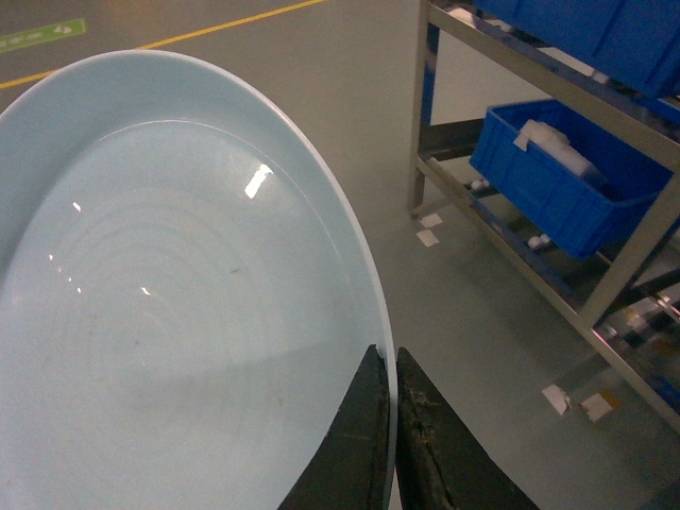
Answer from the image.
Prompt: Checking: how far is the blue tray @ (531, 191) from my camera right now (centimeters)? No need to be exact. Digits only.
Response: 105

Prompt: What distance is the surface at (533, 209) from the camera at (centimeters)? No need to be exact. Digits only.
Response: 106

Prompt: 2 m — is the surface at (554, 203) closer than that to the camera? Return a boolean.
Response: true

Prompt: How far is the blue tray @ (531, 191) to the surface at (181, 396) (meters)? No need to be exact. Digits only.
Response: 1.08

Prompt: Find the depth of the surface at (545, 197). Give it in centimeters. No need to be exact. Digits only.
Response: 102

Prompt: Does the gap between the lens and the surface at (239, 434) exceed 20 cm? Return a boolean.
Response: false

